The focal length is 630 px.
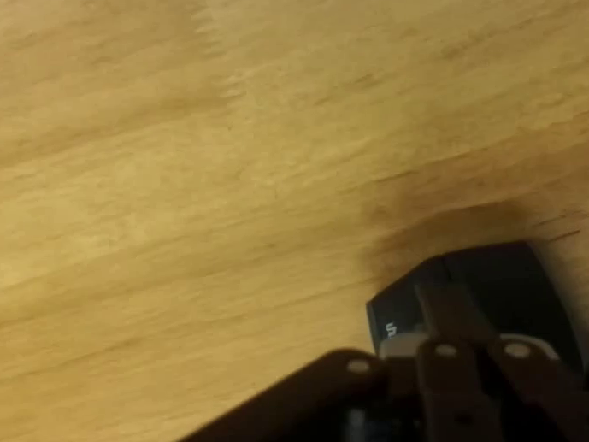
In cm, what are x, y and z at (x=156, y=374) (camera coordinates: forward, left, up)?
(21.8, 4.8, -5.3)

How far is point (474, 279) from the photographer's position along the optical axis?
0.579 ft

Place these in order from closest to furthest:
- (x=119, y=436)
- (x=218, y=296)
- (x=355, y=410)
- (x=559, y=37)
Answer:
(x=355, y=410) → (x=559, y=37) → (x=218, y=296) → (x=119, y=436)

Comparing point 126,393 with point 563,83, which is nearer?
point 563,83

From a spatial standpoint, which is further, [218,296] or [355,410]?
[218,296]

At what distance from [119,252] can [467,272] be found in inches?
4.33

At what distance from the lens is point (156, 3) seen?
18.3cm

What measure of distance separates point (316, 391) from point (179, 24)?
0.390ft

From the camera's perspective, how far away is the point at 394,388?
0.395 feet

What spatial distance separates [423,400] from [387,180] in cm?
9.9

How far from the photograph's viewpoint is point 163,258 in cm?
20.5

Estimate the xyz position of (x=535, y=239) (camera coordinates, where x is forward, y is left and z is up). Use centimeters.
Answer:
(19.1, -7.5, -0.6)

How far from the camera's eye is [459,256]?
18.9cm

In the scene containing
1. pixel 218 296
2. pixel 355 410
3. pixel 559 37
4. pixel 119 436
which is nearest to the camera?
pixel 355 410

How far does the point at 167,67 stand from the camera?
0.615 ft

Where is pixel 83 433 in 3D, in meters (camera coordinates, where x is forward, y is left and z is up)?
(0.228, 0.076, -0.077)

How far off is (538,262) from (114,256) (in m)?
0.136

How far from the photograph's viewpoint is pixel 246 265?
0.203 metres

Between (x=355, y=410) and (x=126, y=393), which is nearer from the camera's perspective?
(x=355, y=410)

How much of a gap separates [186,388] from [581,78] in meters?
0.161

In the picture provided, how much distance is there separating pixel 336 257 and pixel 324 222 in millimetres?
12

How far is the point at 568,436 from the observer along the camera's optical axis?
9.0 centimetres

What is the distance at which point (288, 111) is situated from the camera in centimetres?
18.7
